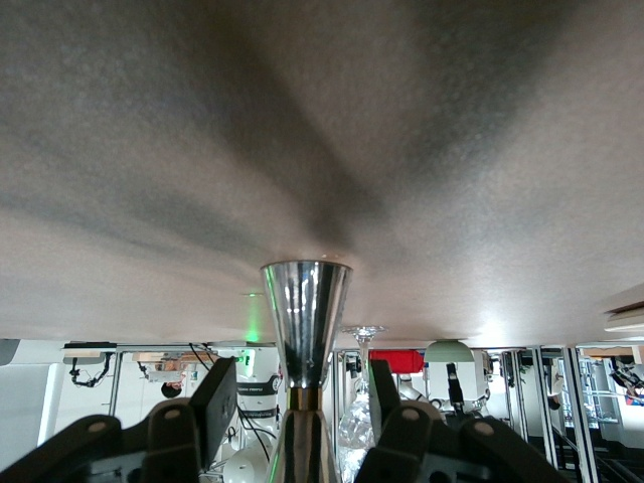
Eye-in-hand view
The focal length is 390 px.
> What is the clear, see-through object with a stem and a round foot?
It looks like a stemmed drinking glass.
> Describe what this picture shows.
An upside-down view of a pale tabletop shows your black gripper fingers on either side of a shiny metal jigger, with a clear stemmed glass, a red object, robot equipment and metal frames behind it.
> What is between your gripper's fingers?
A shiny metal jigger.
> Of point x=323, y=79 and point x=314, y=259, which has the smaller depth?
point x=323, y=79
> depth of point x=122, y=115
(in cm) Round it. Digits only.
6
